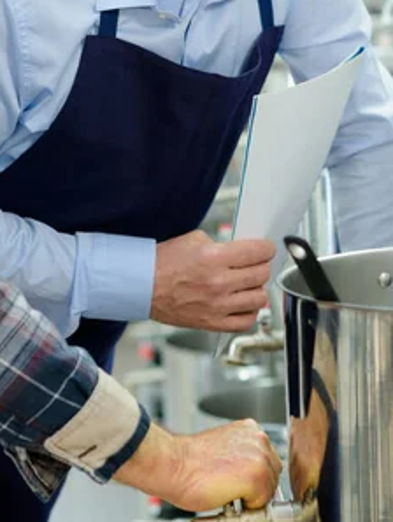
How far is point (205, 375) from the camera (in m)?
3.154
